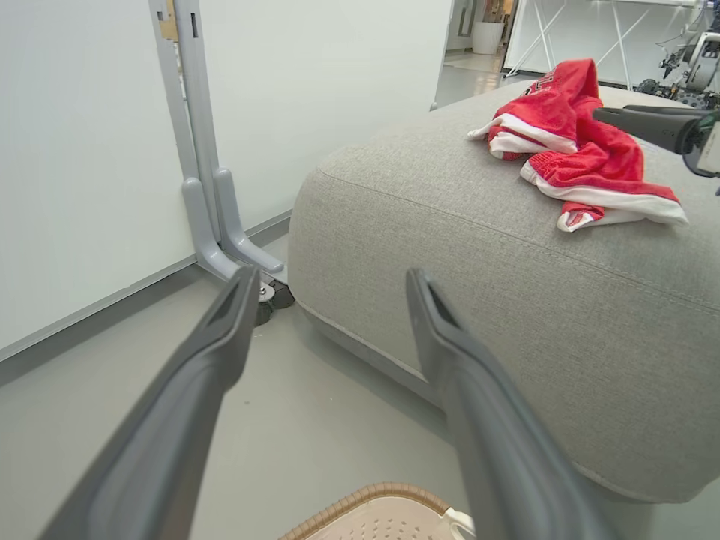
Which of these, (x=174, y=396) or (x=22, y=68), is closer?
(x=174, y=396)

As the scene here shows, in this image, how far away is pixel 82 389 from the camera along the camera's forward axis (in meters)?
0.540

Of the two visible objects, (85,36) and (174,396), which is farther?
(85,36)

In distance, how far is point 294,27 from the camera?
710 mm

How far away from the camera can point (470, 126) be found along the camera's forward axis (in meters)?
0.557

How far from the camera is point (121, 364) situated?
0.586 m

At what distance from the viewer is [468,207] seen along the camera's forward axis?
0.407 metres

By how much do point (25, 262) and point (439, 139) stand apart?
618mm

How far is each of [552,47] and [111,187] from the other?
435.0 cm

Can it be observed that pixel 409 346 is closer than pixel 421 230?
No

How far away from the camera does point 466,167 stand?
1.480 feet

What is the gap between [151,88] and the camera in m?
0.532

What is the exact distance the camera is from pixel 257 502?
0.455m

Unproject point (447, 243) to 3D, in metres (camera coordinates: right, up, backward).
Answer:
(0.093, 0.029, -0.403)

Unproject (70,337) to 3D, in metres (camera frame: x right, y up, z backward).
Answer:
(-0.526, -0.125, -0.616)

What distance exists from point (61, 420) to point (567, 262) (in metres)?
0.687

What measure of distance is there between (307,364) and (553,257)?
0.419 metres

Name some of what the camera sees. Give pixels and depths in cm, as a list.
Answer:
- seat [517,300]: 37.6 cm
